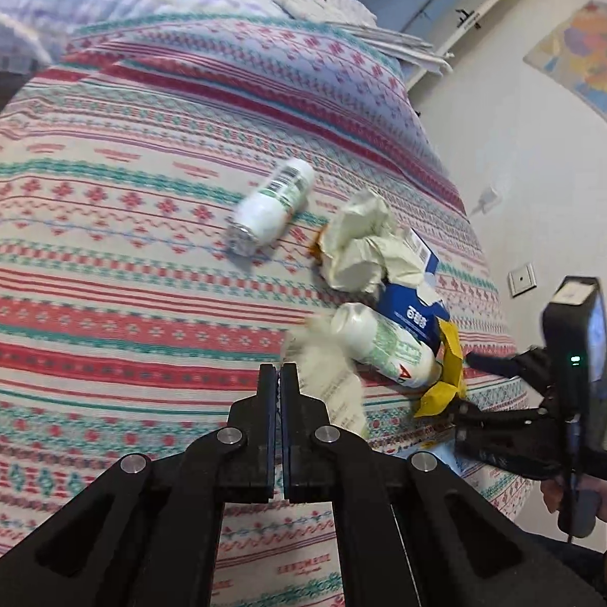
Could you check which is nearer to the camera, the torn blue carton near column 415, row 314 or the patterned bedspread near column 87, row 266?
patterned bedspread
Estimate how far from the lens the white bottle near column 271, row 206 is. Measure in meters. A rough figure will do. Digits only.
0.22
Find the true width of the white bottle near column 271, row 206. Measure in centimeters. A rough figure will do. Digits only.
4
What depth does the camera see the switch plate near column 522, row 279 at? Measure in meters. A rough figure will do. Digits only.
0.71
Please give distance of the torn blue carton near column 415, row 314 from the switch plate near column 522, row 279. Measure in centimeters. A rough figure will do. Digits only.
77
